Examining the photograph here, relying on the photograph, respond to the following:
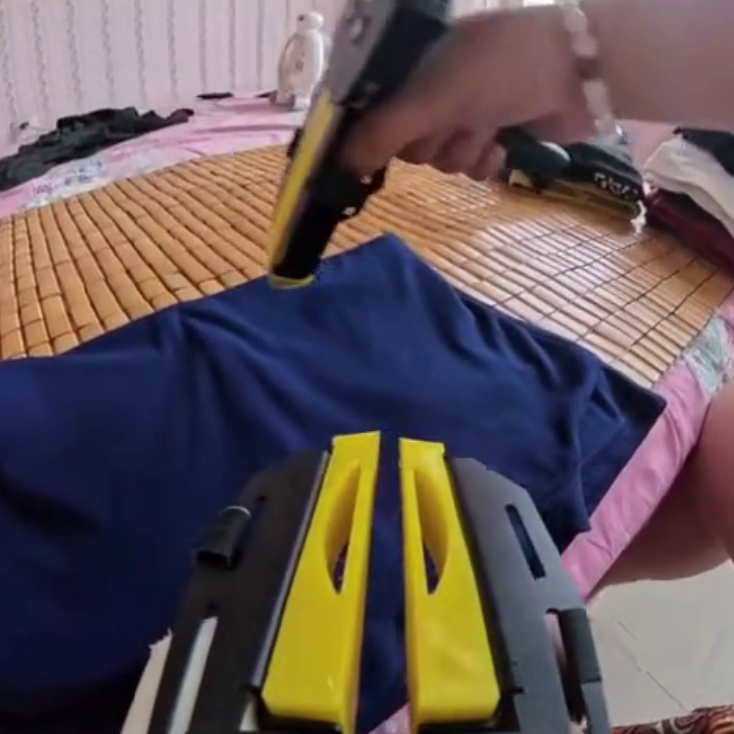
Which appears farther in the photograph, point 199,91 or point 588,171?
point 199,91

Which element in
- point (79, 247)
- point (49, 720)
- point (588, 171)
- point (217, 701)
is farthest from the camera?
point (588, 171)

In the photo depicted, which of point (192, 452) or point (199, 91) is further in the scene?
point (199, 91)

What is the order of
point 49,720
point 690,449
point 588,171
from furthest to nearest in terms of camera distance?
point 588,171 → point 690,449 → point 49,720

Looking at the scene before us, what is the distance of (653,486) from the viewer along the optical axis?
14.08 inches

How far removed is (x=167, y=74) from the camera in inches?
72.99

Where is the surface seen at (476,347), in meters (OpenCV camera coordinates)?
(0.101, -0.020, 0.405)

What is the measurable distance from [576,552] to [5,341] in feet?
2.004

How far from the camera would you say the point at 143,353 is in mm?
372

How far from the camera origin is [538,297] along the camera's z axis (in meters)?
0.529

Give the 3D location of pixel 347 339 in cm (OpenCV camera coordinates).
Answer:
(-1.8, -2.6, 40.9)

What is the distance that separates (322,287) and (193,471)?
9.88 inches

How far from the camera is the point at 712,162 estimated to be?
0.657m

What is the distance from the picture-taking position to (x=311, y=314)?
1.428 ft

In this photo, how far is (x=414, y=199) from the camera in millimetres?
770

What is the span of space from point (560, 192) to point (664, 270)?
29.4 cm

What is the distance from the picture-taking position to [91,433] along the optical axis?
0.297 metres

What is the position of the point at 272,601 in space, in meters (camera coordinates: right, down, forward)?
(-0.017, 0.041, 0.070)

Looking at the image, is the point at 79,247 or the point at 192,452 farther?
the point at 79,247

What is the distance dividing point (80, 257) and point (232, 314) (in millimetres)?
341

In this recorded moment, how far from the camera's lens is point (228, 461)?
0.968 feet

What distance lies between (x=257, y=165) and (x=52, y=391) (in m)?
0.737

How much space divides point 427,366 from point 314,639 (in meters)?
0.329
